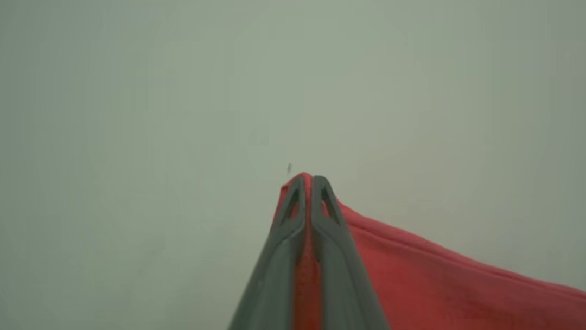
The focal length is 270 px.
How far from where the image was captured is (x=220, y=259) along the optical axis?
0.813 ft

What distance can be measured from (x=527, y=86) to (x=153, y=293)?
2.056ft

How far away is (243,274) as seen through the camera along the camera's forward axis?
25.3 centimetres

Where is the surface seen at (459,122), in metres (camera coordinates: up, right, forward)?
(0.070, 0.275, 0.420)

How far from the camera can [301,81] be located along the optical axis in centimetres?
26.4

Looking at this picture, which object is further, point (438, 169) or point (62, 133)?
point (438, 169)

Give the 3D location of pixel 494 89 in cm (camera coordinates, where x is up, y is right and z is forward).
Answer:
(12.6, 33.5, 42.0)

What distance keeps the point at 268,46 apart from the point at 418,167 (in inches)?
11.26

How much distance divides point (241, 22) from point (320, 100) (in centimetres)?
10.3

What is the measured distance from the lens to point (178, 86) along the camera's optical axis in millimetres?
239

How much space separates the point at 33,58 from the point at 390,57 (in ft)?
1.16

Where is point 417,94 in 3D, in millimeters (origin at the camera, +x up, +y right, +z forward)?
(106, 187, 390)

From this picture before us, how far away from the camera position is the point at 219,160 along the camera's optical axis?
0.810ft

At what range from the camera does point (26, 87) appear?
0.21 m

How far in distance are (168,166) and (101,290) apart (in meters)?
0.12

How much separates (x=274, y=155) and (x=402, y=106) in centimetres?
23.2

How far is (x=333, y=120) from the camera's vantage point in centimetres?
27.3

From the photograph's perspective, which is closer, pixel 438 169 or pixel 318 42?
pixel 318 42

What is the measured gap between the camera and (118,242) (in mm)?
228

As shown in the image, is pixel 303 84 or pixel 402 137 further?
pixel 402 137

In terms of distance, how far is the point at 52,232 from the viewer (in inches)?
8.50
